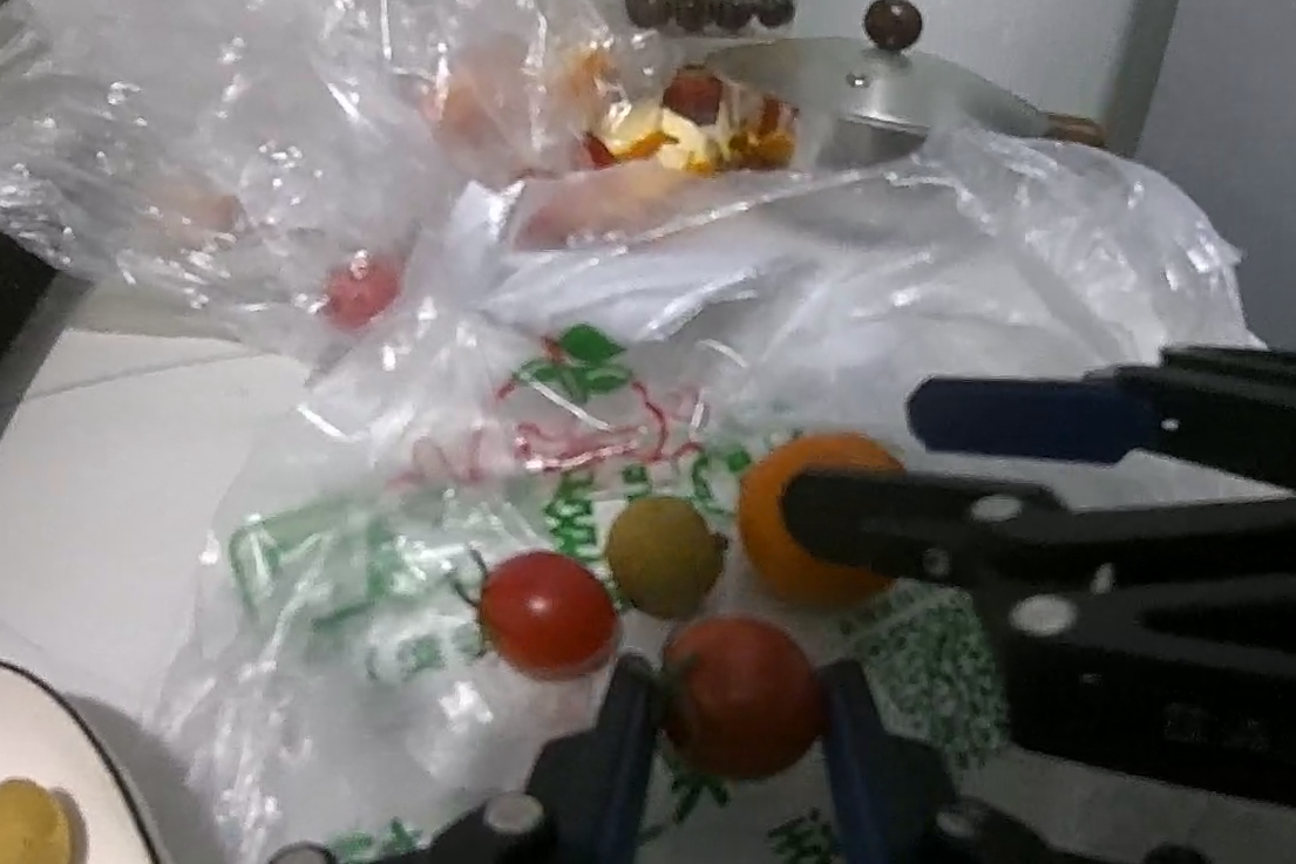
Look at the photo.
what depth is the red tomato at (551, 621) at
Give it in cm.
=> 14 centimeters, roughly.
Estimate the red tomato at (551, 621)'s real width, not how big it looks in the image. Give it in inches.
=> Looks like 1 inch.
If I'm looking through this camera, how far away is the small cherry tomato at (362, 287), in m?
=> It's 0.21 meters away.
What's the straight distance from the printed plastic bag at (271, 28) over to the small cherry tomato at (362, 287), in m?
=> My estimate is 0.10 meters.
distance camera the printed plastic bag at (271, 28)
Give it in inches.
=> Roughly 6 inches.
